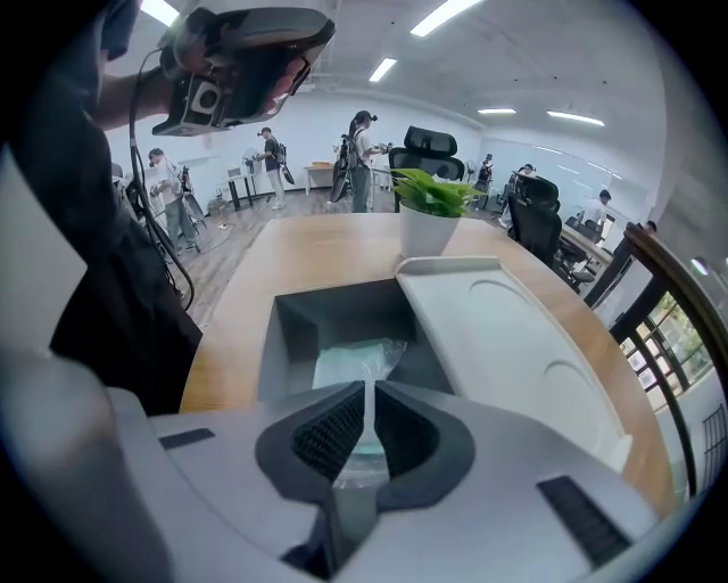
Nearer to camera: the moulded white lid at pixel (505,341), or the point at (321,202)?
Of the moulded white lid at pixel (505,341) and the point at (321,202), the camera is closer to the moulded white lid at pixel (505,341).
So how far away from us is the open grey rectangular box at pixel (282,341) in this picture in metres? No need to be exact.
As far as I can tell, the open grey rectangular box at pixel (282,341) is 0.16 m from the camera.
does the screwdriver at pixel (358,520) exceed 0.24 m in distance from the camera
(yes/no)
I can't find the screwdriver in this picture.
